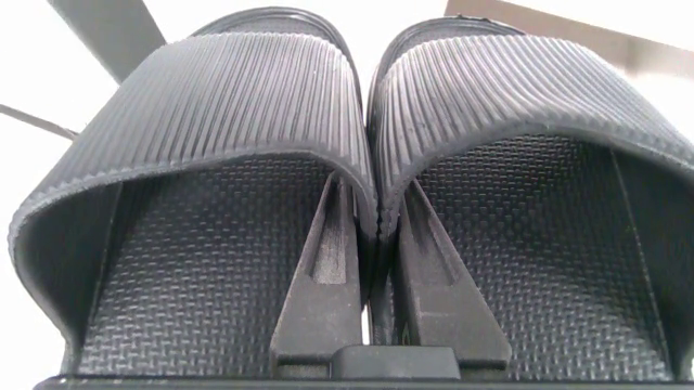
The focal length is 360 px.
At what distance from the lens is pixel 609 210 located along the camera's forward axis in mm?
149

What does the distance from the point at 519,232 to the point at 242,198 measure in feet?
0.390

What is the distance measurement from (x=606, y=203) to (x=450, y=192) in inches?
2.63

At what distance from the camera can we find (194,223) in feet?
0.480

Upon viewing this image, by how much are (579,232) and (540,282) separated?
0.032m

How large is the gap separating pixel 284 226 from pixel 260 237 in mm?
11

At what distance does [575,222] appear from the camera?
0.488 ft

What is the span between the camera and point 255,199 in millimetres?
154

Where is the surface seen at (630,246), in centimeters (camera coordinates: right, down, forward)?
(11.8, 2.2, 14.4)

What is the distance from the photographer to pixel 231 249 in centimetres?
14.3

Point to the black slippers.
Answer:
[260, 163]

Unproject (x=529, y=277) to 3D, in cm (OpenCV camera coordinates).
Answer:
(7.2, 3.2, 13.6)

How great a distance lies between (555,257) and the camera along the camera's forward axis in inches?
5.56

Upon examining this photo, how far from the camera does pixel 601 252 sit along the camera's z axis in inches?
5.57

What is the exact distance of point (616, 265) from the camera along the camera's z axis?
0.138 m
